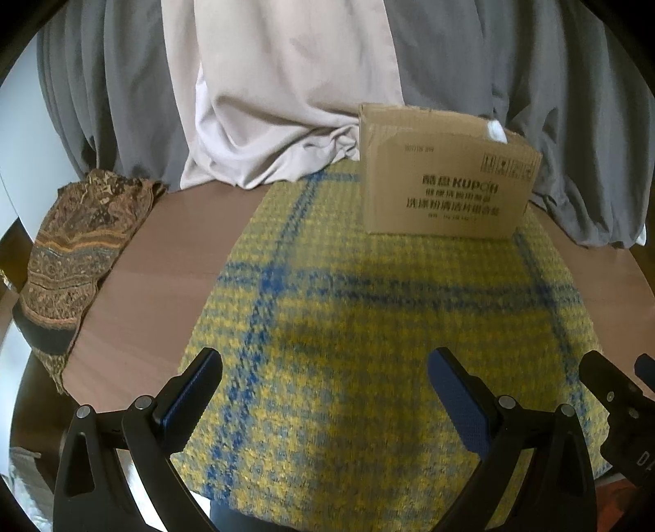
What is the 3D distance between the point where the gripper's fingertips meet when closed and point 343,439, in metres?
0.105

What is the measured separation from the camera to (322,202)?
1.306 feet

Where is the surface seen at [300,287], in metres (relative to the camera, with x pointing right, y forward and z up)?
(-0.027, 0.283, -0.010)

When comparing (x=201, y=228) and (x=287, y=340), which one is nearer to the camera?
(x=287, y=340)

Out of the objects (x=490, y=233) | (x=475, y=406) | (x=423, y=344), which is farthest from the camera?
(x=490, y=233)

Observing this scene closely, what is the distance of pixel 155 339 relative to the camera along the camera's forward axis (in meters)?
0.253

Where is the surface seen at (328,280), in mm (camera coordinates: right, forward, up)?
(4, 286, -3)

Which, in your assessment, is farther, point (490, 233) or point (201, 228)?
point (201, 228)

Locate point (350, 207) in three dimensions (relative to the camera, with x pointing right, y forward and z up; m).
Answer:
(0.040, 0.383, 0.110)

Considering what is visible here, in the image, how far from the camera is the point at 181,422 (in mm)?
64

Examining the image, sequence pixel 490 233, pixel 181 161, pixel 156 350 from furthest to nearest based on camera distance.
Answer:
pixel 181 161, pixel 490 233, pixel 156 350

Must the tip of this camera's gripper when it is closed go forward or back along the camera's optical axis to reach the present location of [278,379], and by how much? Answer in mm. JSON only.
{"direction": "forward", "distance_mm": 82}

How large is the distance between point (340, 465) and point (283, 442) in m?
0.050

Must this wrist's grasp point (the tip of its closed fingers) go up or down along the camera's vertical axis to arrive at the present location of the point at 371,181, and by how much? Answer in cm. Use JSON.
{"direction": "up", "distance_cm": 14.5}

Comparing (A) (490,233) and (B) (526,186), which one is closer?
(B) (526,186)

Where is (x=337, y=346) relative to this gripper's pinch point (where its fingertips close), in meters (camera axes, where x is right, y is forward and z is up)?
(0.012, 0.100, -0.030)

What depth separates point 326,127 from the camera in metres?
0.460

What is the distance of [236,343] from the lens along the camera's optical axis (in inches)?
9.45

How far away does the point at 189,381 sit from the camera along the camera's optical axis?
7.7 centimetres

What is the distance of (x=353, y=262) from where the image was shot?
11.85 inches

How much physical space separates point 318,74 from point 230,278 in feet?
1.283

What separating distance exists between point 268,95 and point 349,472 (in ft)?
1.672

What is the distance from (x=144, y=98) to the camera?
15.14 inches

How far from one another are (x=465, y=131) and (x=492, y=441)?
0.432m

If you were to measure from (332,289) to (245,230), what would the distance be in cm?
18.1

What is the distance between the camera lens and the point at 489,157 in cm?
21.8

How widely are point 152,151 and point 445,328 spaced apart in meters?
0.764
